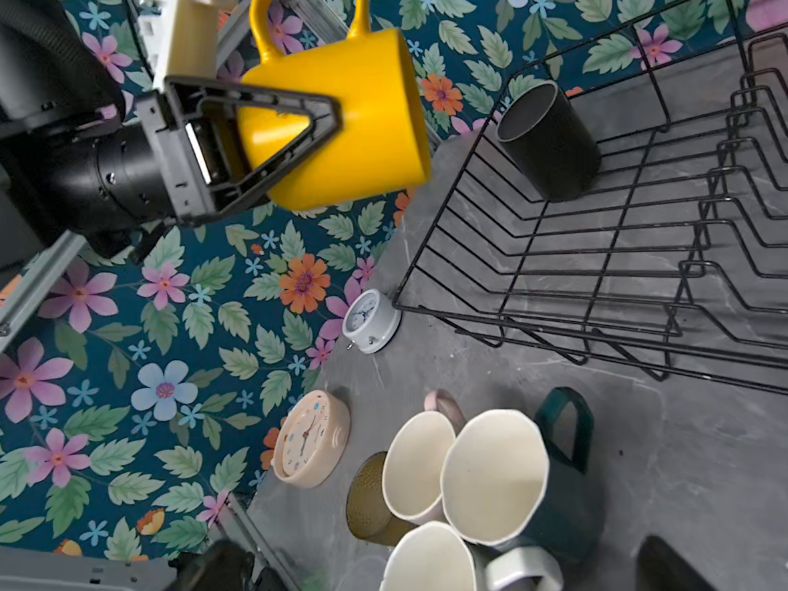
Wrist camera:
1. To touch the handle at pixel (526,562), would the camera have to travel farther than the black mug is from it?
No.
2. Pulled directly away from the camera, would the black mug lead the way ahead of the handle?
Yes.
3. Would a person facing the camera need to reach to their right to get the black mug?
No.
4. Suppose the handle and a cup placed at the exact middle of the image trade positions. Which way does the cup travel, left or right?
Right.
